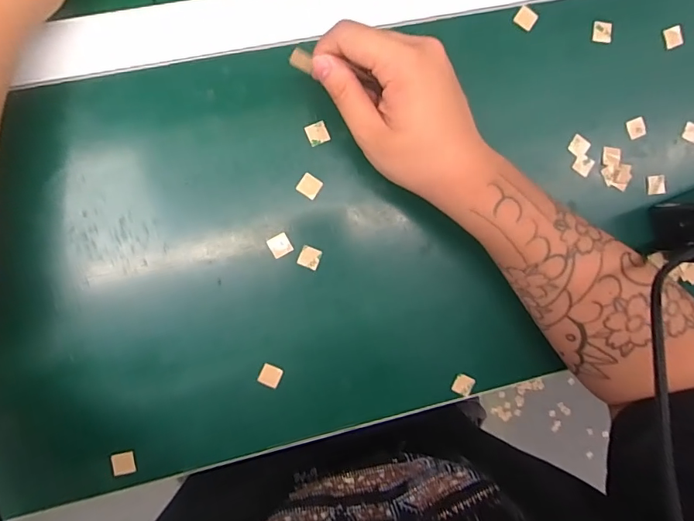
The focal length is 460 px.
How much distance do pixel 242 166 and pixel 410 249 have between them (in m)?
0.14

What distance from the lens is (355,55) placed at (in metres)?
0.27

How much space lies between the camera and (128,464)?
347 mm

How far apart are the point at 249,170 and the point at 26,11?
0.16 metres

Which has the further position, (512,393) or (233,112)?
(512,393)

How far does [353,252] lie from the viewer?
0.36 meters

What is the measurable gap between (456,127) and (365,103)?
59mm

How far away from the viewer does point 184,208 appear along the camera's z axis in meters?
0.34

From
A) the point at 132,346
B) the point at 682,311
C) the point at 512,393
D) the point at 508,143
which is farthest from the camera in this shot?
the point at 512,393

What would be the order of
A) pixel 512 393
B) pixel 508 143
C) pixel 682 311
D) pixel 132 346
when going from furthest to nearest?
1. pixel 512 393
2. pixel 508 143
3. pixel 132 346
4. pixel 682 311

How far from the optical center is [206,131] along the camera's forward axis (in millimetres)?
340

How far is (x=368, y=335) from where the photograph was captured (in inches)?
14.29

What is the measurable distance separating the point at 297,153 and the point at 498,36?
0.19 meters

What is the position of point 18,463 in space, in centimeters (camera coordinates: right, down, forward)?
(-24.4, 15.1, 34.7)

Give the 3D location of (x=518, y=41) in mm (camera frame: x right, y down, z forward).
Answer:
(137, -175, 364)

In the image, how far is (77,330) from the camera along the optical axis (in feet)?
1.11

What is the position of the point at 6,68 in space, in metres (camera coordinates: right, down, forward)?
(-0.211, -0.119, 0.291)

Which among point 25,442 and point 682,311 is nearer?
point 682,311

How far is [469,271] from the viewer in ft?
1.20

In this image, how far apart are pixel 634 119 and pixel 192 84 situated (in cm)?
35.5

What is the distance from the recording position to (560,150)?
1.222 ft

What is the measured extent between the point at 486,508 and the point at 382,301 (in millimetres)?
161
